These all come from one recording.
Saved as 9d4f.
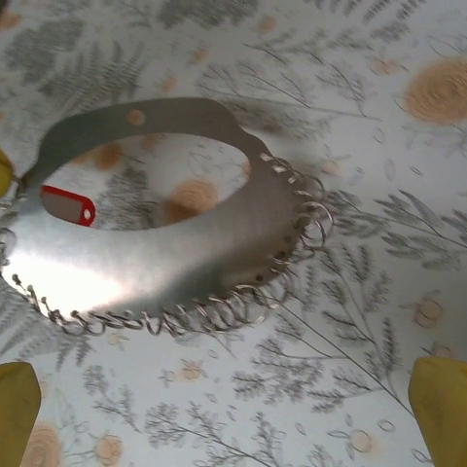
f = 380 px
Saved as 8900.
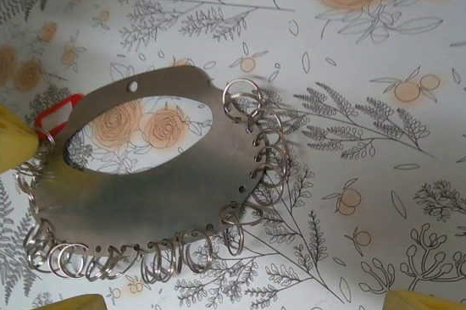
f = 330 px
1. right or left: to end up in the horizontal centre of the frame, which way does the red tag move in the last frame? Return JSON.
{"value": "right"}
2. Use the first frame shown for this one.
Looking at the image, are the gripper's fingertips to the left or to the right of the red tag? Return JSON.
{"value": "right"}
